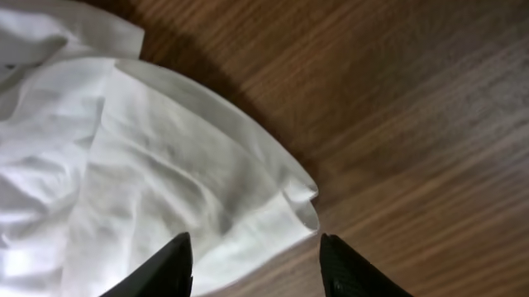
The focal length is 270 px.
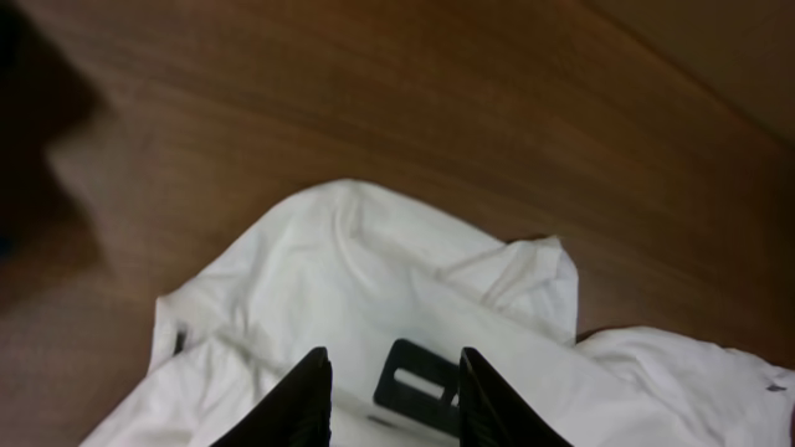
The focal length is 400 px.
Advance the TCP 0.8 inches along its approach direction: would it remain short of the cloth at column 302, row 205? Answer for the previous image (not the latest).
Yep

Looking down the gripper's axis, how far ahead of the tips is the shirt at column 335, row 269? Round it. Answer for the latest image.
6 inches

